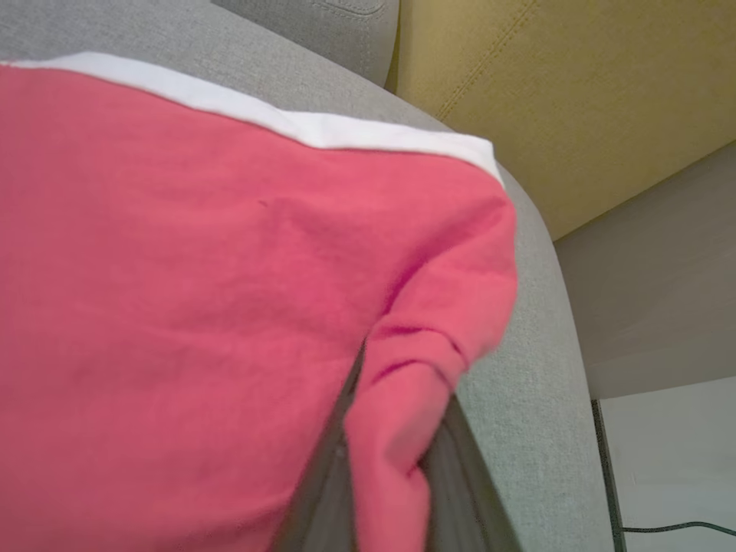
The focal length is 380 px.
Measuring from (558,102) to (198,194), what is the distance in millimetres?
330

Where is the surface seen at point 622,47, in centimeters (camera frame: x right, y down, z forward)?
(20.2, -18.2, 29.6)

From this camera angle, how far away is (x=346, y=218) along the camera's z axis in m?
0.16

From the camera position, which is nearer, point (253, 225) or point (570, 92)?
point (253, 225)

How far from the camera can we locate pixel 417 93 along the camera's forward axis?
1.366ft

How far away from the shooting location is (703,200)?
1.308ft

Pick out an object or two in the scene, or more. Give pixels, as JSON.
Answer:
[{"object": "garment", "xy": [133, 269]}]

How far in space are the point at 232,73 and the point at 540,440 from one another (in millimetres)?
248

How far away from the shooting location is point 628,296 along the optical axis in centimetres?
45.4

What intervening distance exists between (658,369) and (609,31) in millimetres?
430

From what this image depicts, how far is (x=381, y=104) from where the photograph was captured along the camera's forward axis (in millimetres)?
270

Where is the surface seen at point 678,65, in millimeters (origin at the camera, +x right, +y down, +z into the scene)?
(258, -176, 302)

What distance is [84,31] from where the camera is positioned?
0.550 ft

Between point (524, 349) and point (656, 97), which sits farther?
point (656, 97)

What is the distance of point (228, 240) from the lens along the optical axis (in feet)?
0.49

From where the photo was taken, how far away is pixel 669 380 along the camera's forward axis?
0.52 m

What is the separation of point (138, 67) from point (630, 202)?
0.53 m

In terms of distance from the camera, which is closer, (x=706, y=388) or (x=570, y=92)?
(x=570, y=92)
